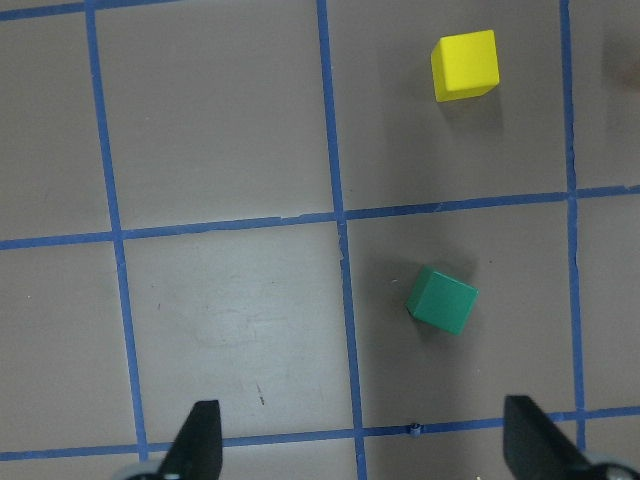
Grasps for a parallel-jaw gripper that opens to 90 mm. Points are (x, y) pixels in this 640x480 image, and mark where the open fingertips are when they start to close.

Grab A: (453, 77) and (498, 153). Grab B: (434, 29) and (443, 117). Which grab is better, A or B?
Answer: B

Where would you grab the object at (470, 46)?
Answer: [[450, 33], [470, 107]]

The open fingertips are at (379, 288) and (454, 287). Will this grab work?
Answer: No

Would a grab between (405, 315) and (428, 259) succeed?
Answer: Yes

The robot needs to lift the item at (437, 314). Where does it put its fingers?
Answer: [[423, 325], [451, 267]]

